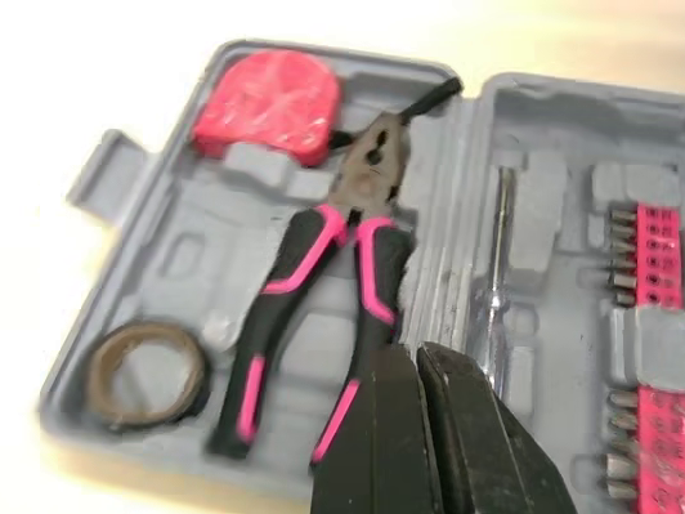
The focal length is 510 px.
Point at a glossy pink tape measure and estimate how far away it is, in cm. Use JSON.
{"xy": [276, 97], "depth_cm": 22.2}
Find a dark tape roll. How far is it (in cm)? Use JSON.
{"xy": [130, 335], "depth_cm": 18.1}
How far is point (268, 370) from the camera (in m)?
0.17
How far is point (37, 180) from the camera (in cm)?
23.2
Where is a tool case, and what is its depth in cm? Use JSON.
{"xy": [528, 308], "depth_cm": 18.6}
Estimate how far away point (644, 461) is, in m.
0.16
